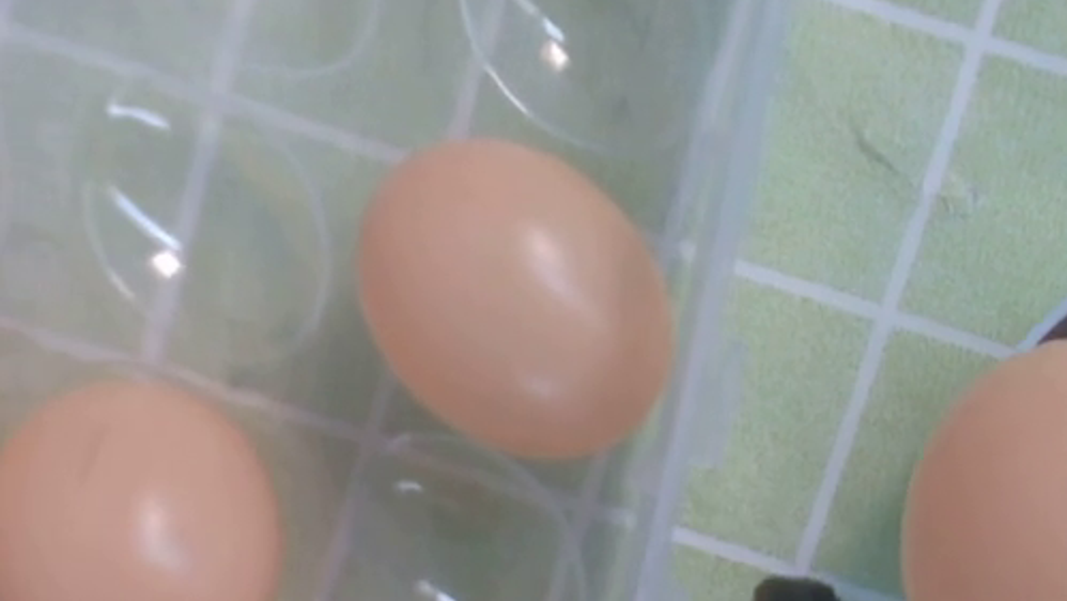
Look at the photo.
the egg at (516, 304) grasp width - 5.1 centimeters
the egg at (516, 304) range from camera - 18.0 centimeters
